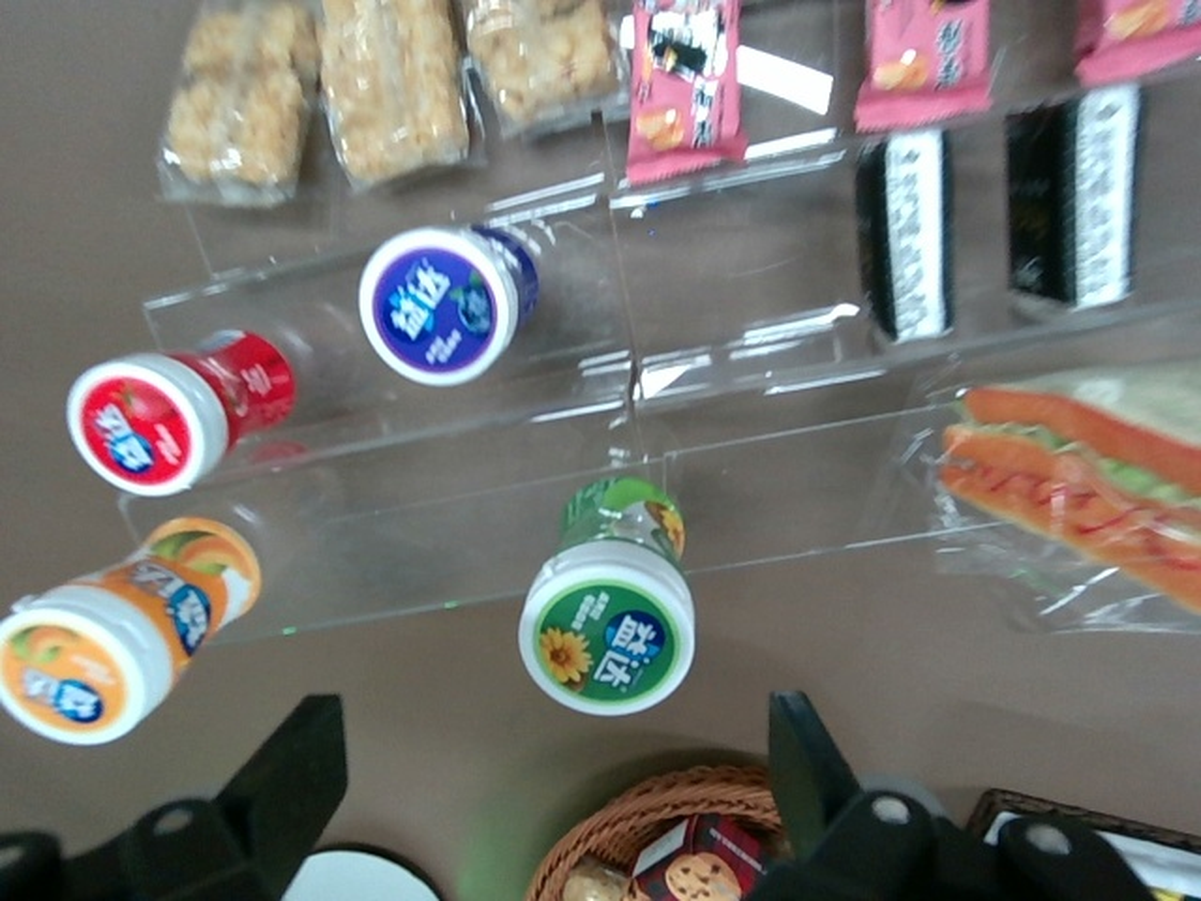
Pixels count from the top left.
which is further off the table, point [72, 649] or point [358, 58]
Point [72, 649].
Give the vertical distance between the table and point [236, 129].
0.055 meters.
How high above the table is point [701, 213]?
0.000 meters.
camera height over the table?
0.421 meters.
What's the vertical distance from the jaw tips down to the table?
0.291 meters.
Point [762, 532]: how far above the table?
0.000 meters.
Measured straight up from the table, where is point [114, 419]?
0.169 meters.
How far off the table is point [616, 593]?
0.227 meters.
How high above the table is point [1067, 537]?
0.198 meters.
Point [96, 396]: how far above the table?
0.169 meters.
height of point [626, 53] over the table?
0.051 meters.
